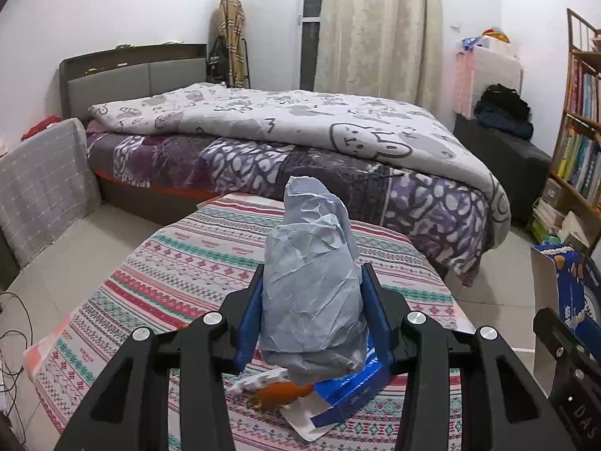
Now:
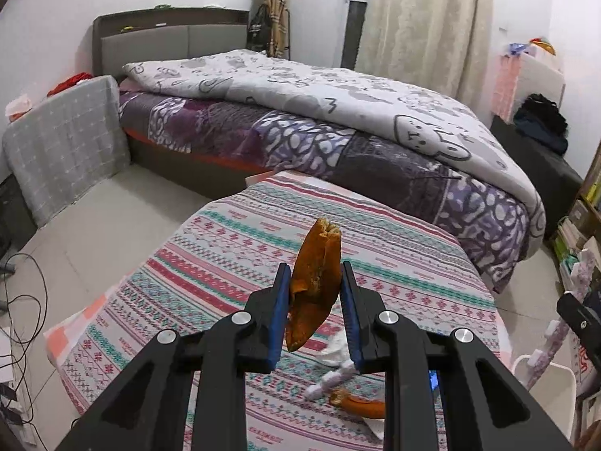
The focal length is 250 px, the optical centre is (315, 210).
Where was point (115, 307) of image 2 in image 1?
[78, 322]
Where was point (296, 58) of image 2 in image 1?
[255, 86]
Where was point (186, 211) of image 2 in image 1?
hidden
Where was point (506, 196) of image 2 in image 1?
[457, 185]
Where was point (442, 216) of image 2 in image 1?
[388, 216]
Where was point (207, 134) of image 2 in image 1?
[162, 167]
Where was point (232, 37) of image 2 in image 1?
[191, 72]
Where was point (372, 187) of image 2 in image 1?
hidden
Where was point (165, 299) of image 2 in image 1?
[117, 313]
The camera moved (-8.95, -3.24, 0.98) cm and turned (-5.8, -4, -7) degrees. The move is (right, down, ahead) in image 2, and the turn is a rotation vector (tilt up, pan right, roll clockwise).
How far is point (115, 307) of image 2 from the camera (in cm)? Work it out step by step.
Same point in image 1: (78, 322)
Lens distortion: too large to triangulate
Depth ≈ 25.8 cm
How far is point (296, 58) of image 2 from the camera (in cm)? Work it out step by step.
Same point in image 1: (255, 86)
Lens distortion: too large to triangulate
Depth ≈ 238.4 cm
